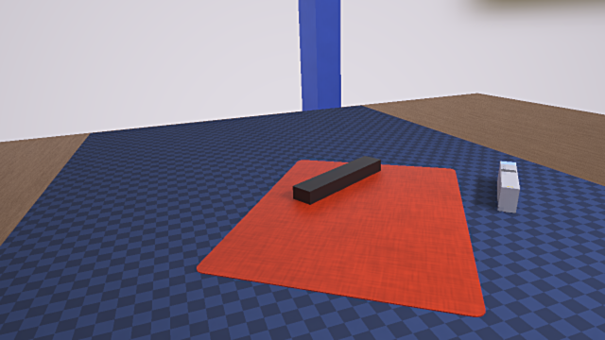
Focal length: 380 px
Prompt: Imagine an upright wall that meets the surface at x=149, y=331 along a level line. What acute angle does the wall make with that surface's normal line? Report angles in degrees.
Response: 0

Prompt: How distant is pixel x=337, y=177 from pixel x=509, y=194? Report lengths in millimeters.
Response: 238

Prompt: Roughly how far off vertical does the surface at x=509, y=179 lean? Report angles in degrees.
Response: 90

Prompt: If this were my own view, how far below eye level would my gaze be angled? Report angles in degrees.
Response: 20

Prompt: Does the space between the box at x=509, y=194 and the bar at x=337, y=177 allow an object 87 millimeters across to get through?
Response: yep

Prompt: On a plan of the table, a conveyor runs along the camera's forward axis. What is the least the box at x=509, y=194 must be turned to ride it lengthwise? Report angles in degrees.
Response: 26

